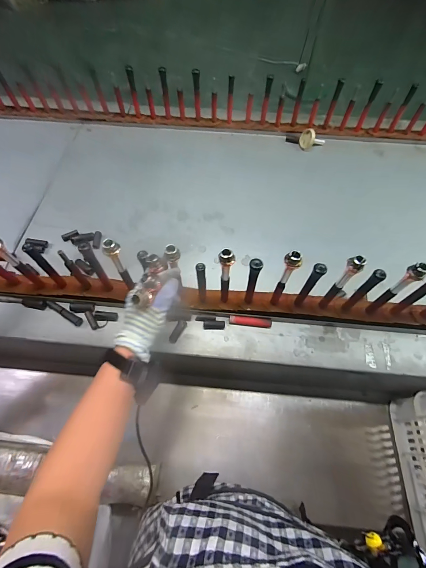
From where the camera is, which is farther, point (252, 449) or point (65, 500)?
point (252, 449)

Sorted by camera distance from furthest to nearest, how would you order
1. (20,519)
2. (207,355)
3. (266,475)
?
(266,475) → (207,355) → (20,519)

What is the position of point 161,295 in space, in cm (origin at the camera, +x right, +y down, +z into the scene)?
(-7.9, 1.8, 41.6)

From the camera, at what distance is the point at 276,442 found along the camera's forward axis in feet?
2.17

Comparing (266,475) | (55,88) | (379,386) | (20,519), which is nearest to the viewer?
(20,519)

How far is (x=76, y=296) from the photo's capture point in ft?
1.99

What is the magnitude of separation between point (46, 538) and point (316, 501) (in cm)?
57.9

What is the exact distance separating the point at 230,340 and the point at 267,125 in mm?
773

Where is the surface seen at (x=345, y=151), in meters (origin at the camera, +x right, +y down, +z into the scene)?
(0.460, -0.461, 0.943)

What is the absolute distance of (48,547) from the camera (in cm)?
24.8

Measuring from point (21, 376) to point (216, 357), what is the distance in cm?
55.0

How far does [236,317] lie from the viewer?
58.7 centimetres

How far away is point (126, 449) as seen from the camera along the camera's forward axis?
0.57 metres

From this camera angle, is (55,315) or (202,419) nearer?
(55,315)

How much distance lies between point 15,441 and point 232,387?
0.54 meters

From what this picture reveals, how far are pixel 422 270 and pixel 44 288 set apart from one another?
737mm

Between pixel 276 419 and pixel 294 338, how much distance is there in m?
0.24

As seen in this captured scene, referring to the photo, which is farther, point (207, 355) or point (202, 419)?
point (202, 419)

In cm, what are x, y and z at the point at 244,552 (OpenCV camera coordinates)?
(2.6, 22.0, 22.2)

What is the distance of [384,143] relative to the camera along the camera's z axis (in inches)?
36.62

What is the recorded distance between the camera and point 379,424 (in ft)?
2.21

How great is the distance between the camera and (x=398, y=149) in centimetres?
92.9

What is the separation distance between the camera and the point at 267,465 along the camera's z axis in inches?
25.06
